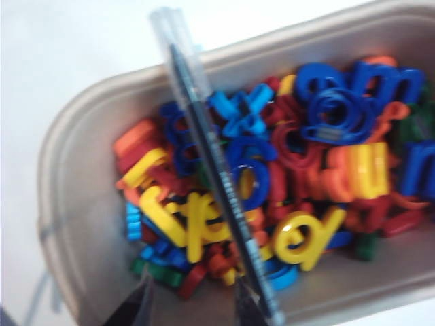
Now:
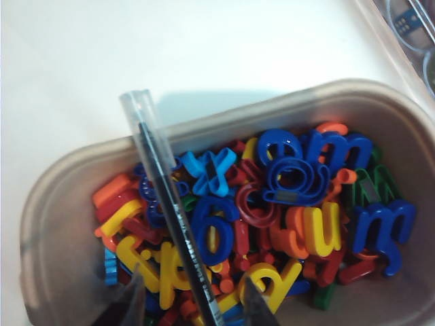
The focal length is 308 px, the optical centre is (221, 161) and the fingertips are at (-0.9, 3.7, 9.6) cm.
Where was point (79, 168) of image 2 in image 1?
[101, 103]
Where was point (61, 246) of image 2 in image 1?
[81, 201]
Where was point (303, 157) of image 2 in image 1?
[348, 90]
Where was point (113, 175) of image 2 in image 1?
[136, 120]
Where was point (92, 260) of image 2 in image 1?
[113, 215]
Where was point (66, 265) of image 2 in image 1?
[86, 222]
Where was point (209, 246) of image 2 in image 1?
[241, 193]
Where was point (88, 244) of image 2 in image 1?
[108, 198]
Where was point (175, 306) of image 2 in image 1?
[203, 261]
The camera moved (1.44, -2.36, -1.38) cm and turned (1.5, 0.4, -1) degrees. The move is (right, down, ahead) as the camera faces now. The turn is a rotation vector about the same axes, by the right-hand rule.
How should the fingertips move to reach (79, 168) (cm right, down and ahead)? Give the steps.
Match in image 1: (101, 103)
Lens distortion: small
Without the rotation = (101, 103) rotated by (-1.5, -0.4, 1) degrees = (100, 109)
Parallax in y = 109 - 168 = -59 px
Pixels from centre = 109 - 161 = -52 px
Depth = (focal length * move down - pixels from centre * move ahead) / parallax = (308 * (-2.36) - (-52) * (-1.38)) / (-59) = (-726.88 - 71.76) / (-59) = -798.64 / (-59) = 13.5 cm
Right of the camera = (x - centre x) * depth / focal length = (79 - 221) * 13.5 / 308 = -6.2 cm
Down from the camera = (y - centre y) * depth / focal length = (168 - 161) * 13.5 / 308 = 0.3 cm
From the fingertips = (right, down, depth) - fingertips = (-6.2, 0.3, 13.5) - (-0.9, 3.7, 9.6) = (-5.3, -3.4, 3.9) cm
Between the fingers? no
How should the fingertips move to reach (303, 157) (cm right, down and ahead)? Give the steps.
Match in image 1: (348, 90)
Lens distortion: small
Without the rotation = (348, 90) rotated by (-1.5, -0.4, 1) degrees = (346, 101)
Parallax in y = 101 - 157 = -56 px
Pixels from centre = 101 - 161 = -60 px
Depth = (focal length * move down - pixels from centre * move ahead) / parallax = (308 * (-2.36) - (-60) * (-1.38)) / (-56) = (-726.88 - 82.8) / (-56) = -809.68 / (-56) = 14.5 cm
Right of the camera = (x - centre x) * depth / focal length = (303 - 221) * 14.5 / 308 = 3.9 cm
Down from the camera = (y - centre y) * depth / focal length = (157 - 161) * 14.5 / 308 = -0.2 cm
From the fingertips = (right, down, depth) - fingertips = (3.9, -0.2, 14.5) - (-0.9, 3.7, 9.6) = (4.8, -3.9, 4.9) cm
Between the fingers? no
